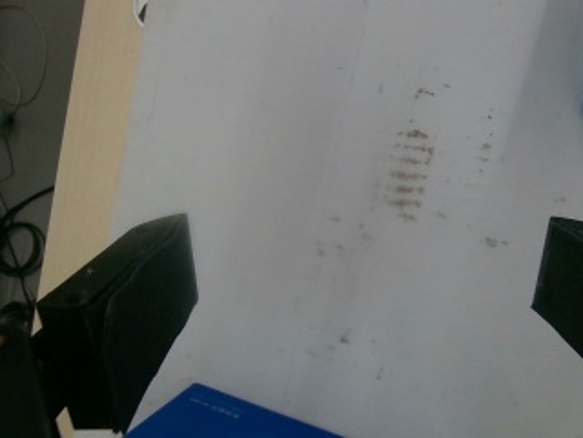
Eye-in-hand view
- Looking at this photo, what's the depth of the point at x=20, y=260?
- roughly 1284 millimeters
- Figure out the depth difference between the point at x=48, y=97 and the closer point at x=582, y=22
- roughly 963 millimeters
- Find the depth of the point at x=157, y=46.
- roughly 373 millimeters
- Range to the point at x=4, y=145?
- roughly 1285 millimeters
- distance from camera to the point at x=153, y=208?
- roughly 382 millimeters
- What depth does the camera see the point at x=325, y=305 at?
- roughly 337 millimeters
- What is the Euclidean distance between the point at x=582, y=22 and the point at x=153, y=208?
- roughly 384 millimeters
